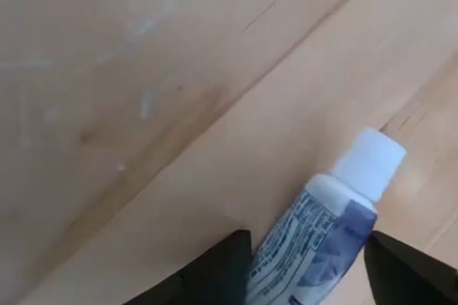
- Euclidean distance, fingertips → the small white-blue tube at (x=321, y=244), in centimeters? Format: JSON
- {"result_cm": 2.3}
